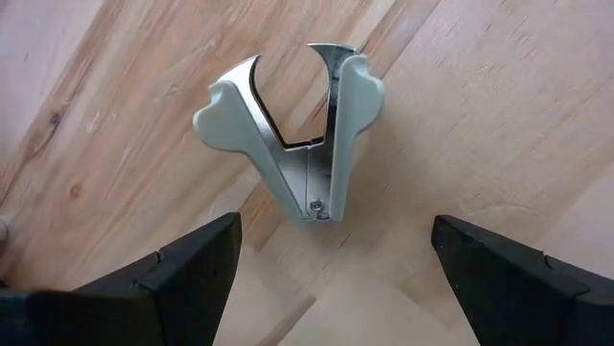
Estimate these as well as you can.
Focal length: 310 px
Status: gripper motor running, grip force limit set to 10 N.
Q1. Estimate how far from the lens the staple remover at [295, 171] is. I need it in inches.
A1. 3.8

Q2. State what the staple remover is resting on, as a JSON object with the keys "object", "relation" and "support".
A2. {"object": "staple remover", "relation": "on", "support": "wooden surface"}

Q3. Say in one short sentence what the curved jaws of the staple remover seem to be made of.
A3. The jaws seem to be made of shiny metal.

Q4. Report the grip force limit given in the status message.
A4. 10 N

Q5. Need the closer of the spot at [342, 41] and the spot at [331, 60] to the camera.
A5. spot at [331, 60]

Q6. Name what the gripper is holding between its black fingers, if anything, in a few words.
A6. Nothing, the gripper is empty.

